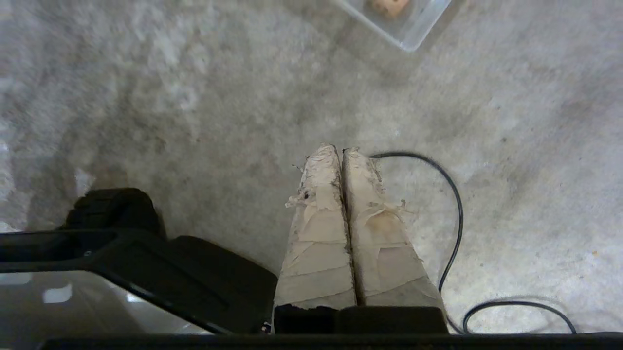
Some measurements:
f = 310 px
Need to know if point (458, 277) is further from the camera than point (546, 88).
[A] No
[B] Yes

[B]

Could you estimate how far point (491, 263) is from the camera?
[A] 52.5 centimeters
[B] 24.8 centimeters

[A]

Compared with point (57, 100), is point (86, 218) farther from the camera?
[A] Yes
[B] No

[B]

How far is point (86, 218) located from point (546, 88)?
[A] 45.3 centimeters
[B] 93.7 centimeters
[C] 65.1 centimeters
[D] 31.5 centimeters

[C]

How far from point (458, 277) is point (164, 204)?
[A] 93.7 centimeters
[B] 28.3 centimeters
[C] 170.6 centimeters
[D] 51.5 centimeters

[D]

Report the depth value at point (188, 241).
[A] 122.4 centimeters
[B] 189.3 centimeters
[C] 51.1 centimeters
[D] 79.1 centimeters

[C]

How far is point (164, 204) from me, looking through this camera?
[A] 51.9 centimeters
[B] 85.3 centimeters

[A]

